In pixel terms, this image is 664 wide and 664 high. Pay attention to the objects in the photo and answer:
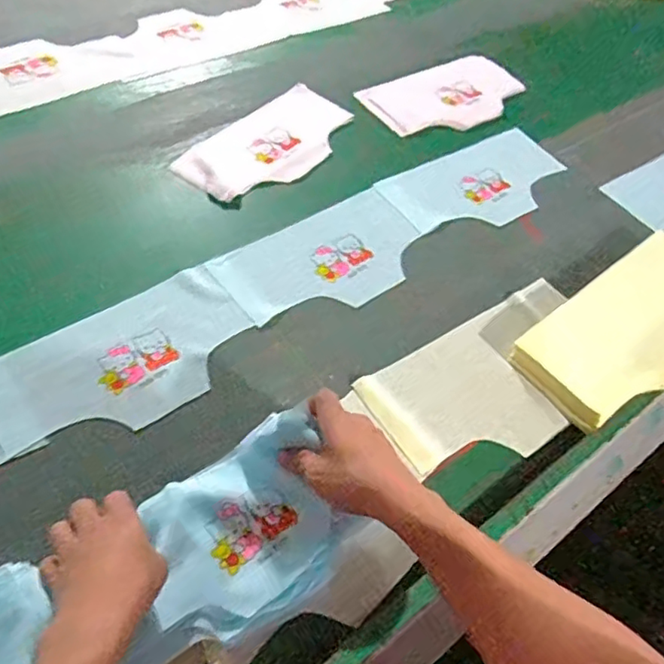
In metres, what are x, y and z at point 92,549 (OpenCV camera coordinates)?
(-0.175, 0.159, 0.434)

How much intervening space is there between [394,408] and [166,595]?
287 mm

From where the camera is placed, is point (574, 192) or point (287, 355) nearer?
point (287, 355)

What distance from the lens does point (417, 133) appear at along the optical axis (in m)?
0.950

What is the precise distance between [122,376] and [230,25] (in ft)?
2.452

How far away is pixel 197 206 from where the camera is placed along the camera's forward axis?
79.7 centimetres

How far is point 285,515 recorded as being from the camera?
1.727 ft

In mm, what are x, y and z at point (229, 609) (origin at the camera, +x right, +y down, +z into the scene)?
(-84, 226, 484)

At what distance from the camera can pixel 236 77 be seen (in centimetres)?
98.8

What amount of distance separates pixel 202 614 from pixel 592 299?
1.775ft

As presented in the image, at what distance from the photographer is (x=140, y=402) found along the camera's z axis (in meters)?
0.613

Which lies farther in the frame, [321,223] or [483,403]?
[321,223]

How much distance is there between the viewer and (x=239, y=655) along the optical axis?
1.592 ft

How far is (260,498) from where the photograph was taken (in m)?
0.536

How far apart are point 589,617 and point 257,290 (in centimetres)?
47.2

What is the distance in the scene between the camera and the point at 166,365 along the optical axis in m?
0.639

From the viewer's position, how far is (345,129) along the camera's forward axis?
0.909 m

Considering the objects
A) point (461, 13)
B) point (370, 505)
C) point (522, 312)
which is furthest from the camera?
point (461, 13)

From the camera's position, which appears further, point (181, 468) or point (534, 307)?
point (534, 307)

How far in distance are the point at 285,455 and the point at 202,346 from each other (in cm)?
19.2

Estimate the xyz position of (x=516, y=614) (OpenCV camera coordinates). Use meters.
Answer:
(0.129, 0.198, 0.416)

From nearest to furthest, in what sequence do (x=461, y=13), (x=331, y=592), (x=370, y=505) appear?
(x=370, y=505) → (x=331, y=592) → (x=461, y=13)

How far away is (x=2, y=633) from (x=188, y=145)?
0.640 meters
